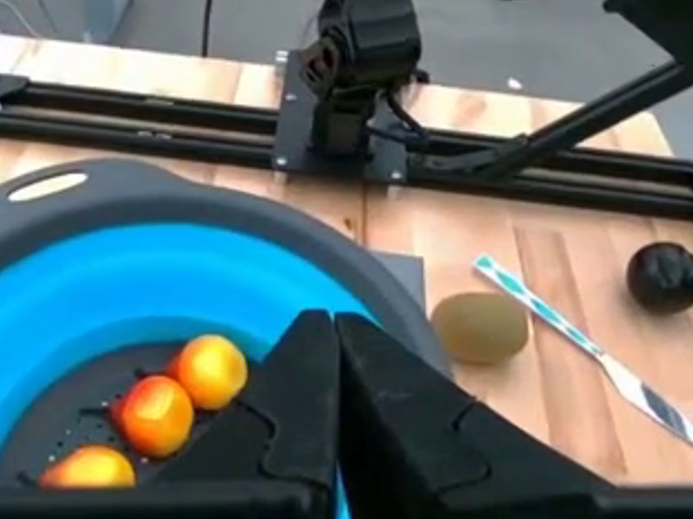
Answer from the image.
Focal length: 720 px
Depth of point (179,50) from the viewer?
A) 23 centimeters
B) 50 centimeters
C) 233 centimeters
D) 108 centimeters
C)
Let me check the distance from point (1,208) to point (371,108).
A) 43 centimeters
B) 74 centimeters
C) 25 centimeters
A)
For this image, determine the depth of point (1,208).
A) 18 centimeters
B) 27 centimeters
B)
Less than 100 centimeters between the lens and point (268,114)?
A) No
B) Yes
B)
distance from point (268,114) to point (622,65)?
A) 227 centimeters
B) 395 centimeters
A)
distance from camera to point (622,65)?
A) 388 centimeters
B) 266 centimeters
B)
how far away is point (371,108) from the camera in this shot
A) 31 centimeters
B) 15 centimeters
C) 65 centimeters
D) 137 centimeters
C)
